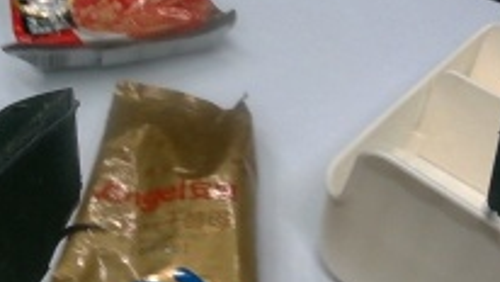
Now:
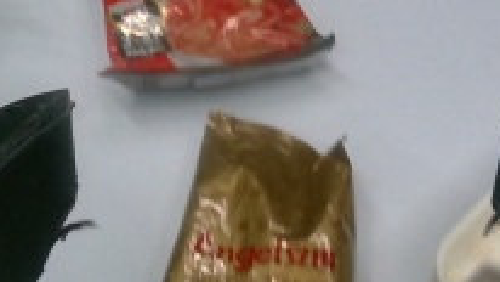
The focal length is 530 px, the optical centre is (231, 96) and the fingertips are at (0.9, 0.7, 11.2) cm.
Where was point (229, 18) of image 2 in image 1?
[135, 0]
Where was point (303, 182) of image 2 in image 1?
[206, 133]
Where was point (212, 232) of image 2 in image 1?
[120, 180]
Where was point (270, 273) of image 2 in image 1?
[175, 208]
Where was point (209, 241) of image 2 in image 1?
[117, 188]
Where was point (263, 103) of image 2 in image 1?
[168, 72]
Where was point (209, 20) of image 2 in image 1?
[115, 2]
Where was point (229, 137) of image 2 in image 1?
[136, 102]
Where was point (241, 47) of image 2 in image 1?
[146, 23]
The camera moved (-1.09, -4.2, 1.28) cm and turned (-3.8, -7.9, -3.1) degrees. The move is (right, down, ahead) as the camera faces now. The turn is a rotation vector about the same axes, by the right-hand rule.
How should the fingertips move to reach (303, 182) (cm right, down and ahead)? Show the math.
Match in image 1: (206, 133)
Lens distortion: small
Corrected for the turn = (206, 133) rotated by (3.8, 7.9, 3.1) degrees = (278, 98)
Disparity in y = 98 − 182 = -84 px
Pixels from centre = 98 − 96 = 2 px
Depth = (focal length × move down − pixels from centre × move ahead) / disparity = (530 × (-4.2) − 2 × 1.28) / (-84) = (-2226 − 2.56) / (-84) = -2228.56 / (-84) = 26.5 cm
Right of the camera = (x − centre x) × depth / focal length = (303 − 231) × 26.5 / 530 = 3.6 cm
Down from the camera = (y − centre y) × depth / focal length = (182 − 96) × 26.5 / 530 = 4.3 cm
Offset = (right, down, depth) − fingertips = (3.6, 4.3, 26.5) − (0.9, 0.7, 11.2) = (2.7, 3.6, 15.3) cm
Would the fingertips close on that exact spot? no
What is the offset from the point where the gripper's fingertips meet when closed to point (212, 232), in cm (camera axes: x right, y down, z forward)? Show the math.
Match in image 1: (120, 180)
Lens distortion: small
Corrected for the turn = (120, 180) rotated by (3.8, 7.9, 3.1) degrees = (192, 139)
Disparity in y = 139 − 232 = -93 px
Pixels from centre = 139 − 96 = 43 px
Depth = (focal length × move down − pixels from centre × move ahead) / disparity = (530 × (-4.2) − 43 × 1.28) / (-93) = (-2226 − 55.04) / (-93) = -2281.04 / (-93) = 24.5 cm
Right of the camera = (x − centre x) × depth / focal length = (212 − 231) × 24.5 / 530 = -0.9 cm
Down from the camera = (y − centre y) × depth / focal length = (232 − 96) × 24.5 / 530 = 6.3 cm
Offset = (right, down, depth) − fingertips = (-0.9, 6.3, 24.5) − (0.9, 0.7, 11.2) = (-1.8, 5.6, 13.3) cm
Would the fingertips close on that exact spot? no
